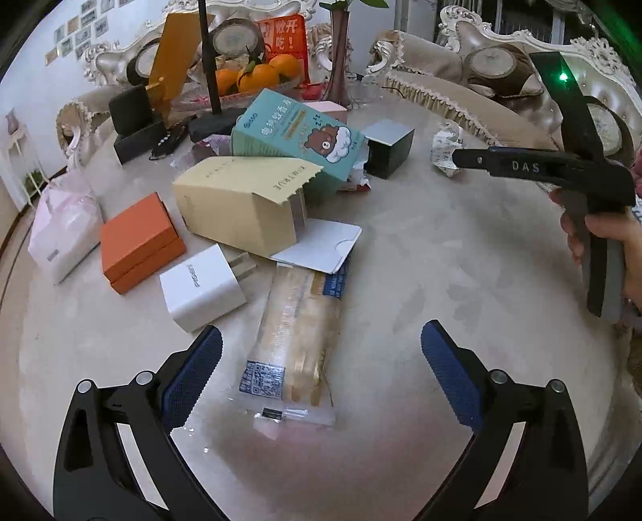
camera range to the white box at pixel <201, 287>: 124 mm
dist the spot at <278, 324> to the cream carton at pixel <241, 209>: 67 mm
measured depth of the teal carton at pixel <297, 136>: 146 mm
farther from camera (the orange box at pixel <139, 241> vs the spot at <429, 424>): The orange box at pixel <139, 241>
the marble table at pixel <441, 261> range from camera: 170 mm
depth to the cream carton at pixel <241, 209>: 133 mm
distance from the teal carton at pixel <297, 136> to the marble table at pixel <441, 261>: 135 mm
